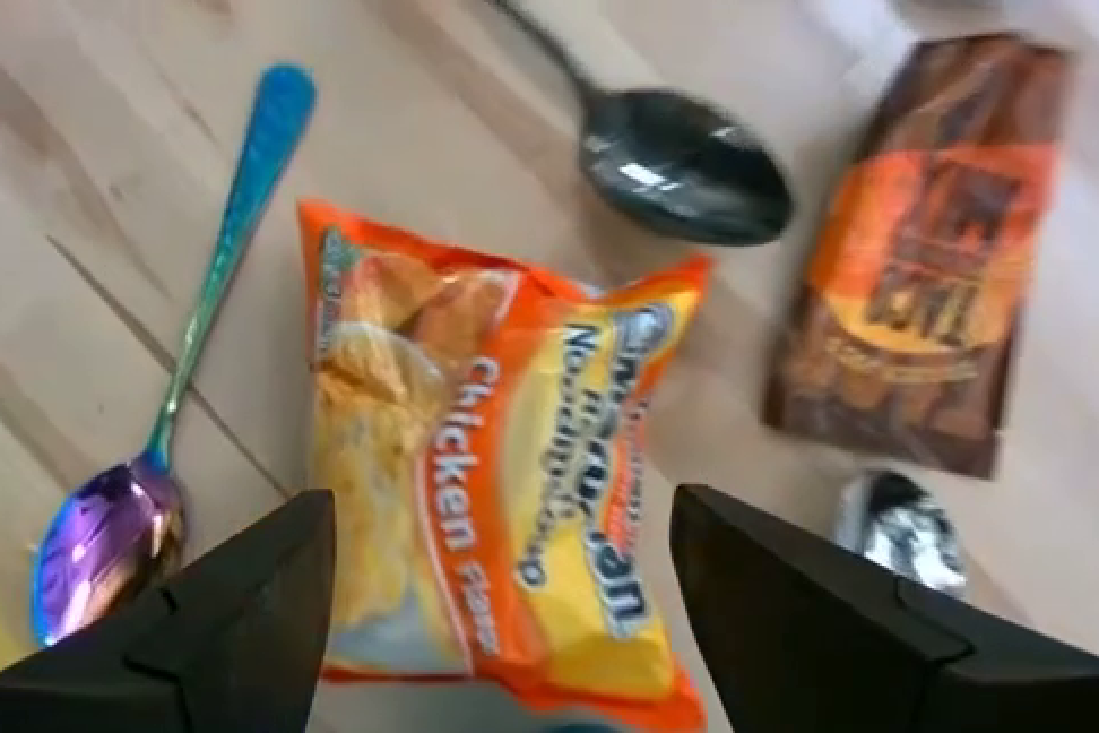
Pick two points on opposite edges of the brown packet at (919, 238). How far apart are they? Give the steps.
Physical size ≈ 6.5 cm
Edges: (822, 217), (1034, 264)
Size in pixels = sqrt((1034 - 822)^2 + (264 - 217)^2) = 217 px
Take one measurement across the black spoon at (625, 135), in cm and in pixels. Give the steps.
Physical size ≈ 3.5 cm
Edges: (596, 191), (650, 89)
Size in pixels = sqrt((650 - 596)^2 + (191 - 89)^2) = 115 px
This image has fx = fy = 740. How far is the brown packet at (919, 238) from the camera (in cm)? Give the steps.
Distance from the camera = focal length * physical size / size in pixels = 740 * 6.5 / 217 = 22.2 cm
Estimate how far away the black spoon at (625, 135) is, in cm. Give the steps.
Distance from the camera = focal length * physical size / size in pixels = 740 * 3.5 / 115 = 22.5 cm
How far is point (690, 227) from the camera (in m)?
0.213
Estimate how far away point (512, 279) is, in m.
0.190
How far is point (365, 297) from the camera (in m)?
0.189
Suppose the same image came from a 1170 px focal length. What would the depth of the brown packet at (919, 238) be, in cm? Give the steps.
Distance from the camera = focal length * physical size / size in pixels = 1170 * 6.5 / 217 = 35.0 cm
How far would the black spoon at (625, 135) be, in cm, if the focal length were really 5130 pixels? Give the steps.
Distance from the camera = focal length * physical size / size in pixels = 5130 * 3.5 / 115 = 156.1 cm
